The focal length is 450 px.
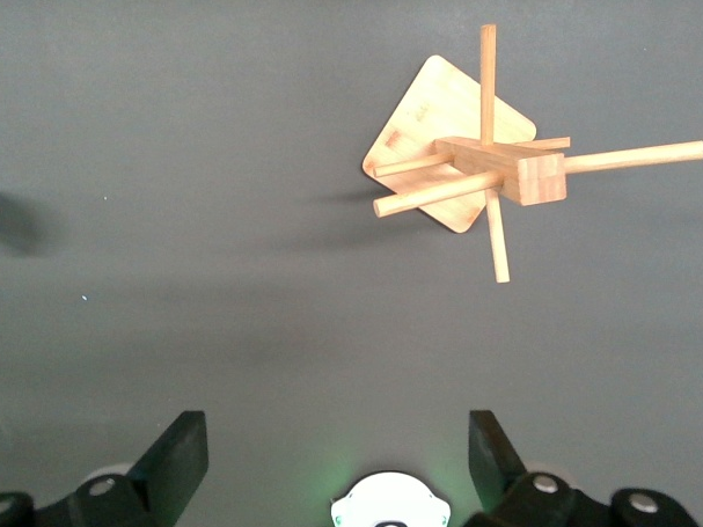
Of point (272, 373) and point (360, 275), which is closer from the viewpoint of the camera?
point (360, 275)

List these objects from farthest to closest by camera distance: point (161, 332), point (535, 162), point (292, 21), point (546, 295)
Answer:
point (161, 332), point (546, 295), point (292, 21), point (535, 162)

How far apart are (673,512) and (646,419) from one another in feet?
2.274

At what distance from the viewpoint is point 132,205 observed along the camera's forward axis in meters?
0.595

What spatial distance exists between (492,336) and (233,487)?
1.556ft

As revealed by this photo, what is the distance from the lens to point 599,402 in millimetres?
643

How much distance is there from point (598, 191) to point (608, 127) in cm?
7.7

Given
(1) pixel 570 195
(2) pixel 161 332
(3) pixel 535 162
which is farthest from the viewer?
(2) pixel 161 332

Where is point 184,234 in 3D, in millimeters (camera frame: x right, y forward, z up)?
(-223, 602, 38)

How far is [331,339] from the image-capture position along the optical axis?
0.635 m

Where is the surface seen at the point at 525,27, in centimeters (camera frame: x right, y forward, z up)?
(20.1, 51.4, 27.4)

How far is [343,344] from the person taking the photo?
25.05 inches

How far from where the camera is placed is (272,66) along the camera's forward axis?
0.539m

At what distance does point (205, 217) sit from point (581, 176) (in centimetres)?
48.6

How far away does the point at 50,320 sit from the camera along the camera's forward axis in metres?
0.648

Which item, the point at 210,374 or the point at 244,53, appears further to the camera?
the point at 210,374

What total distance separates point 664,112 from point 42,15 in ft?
2.463

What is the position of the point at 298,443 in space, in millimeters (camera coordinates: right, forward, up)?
(-82, 686, -277)

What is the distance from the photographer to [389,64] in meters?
0.532

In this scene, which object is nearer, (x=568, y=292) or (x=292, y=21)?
(x=292, y=21)

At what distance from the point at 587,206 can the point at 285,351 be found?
0.451 metres

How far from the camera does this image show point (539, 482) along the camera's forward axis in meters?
0.105

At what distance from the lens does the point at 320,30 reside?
526 mm
